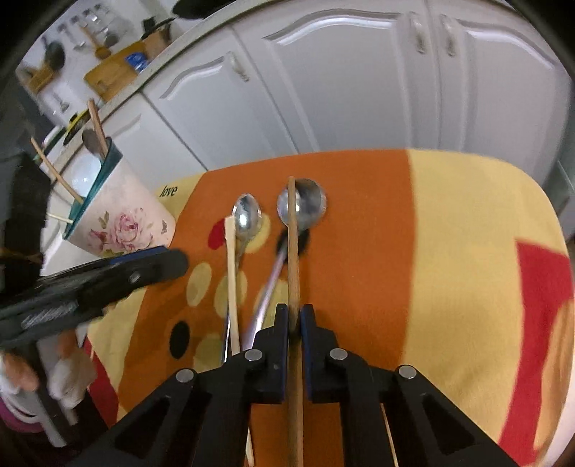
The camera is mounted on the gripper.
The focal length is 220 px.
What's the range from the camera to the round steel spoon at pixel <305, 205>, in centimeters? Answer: 16.3
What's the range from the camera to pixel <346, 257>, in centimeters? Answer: 14.5
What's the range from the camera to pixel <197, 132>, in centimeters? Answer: 68.4
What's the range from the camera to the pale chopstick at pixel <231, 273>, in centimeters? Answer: 16.9
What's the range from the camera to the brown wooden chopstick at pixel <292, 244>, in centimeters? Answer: 15.0
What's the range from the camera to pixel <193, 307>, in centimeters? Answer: 17.7
